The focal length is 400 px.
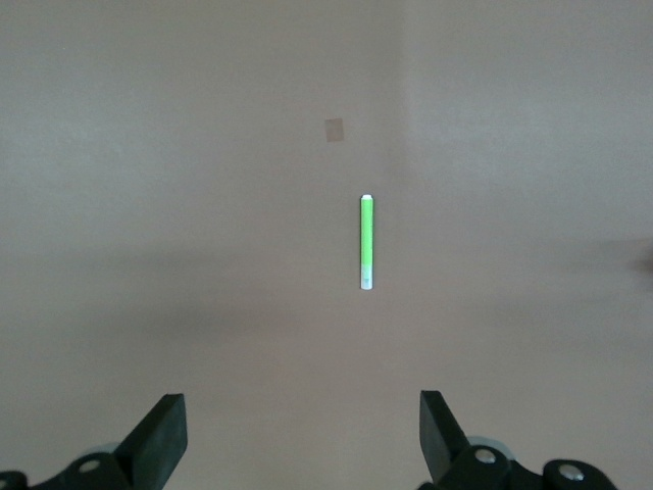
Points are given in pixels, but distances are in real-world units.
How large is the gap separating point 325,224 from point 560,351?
0.398m

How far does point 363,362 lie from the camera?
1.916ft

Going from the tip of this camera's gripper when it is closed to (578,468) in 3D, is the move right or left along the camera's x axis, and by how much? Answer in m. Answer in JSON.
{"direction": "right", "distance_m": 0.070}

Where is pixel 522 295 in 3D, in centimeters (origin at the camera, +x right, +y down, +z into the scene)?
(28.0, 6.7, 57.1)

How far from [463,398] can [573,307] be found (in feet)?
0.688

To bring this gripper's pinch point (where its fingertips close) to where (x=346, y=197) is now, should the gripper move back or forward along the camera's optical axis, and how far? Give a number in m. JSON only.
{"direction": "forward", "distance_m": 0.384}

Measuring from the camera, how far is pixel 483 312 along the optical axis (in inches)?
22.61

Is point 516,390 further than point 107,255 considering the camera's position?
Yes

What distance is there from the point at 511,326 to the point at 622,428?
24.7 centimetres

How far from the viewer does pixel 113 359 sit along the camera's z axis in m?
0.580

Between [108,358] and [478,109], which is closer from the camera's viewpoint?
[478,109]

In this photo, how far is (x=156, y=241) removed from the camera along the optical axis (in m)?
0.555

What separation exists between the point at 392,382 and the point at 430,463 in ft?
1.572

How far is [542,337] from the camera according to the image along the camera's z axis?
581 mm

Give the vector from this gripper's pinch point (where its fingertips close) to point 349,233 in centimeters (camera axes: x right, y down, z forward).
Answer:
(3.8, -8.5, 39.1)

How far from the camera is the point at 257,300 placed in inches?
22.39

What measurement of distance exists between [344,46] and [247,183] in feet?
0.728

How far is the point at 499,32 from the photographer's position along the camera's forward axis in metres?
0.517

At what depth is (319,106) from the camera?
52.9 centimetres

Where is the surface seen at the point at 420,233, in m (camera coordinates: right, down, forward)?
(0.128, -0.023, 0.556)

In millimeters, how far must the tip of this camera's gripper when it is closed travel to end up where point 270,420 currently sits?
481

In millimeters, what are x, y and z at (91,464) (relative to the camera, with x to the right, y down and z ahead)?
(-63, 57, 103)

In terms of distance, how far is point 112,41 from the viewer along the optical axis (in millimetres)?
514

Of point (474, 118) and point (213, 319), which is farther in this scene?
point (213, 319)

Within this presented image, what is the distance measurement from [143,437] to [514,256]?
549 millimetres
